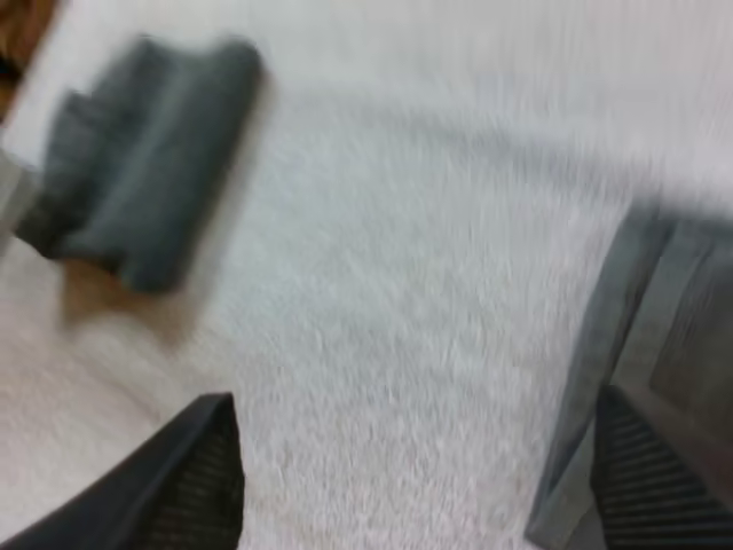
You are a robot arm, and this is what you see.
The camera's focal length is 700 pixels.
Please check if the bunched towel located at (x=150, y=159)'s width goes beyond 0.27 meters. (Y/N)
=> N
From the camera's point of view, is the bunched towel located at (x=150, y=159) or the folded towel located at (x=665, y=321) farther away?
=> The bunched towel
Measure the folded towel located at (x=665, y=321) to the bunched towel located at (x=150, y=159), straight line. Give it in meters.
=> 0.307 meters
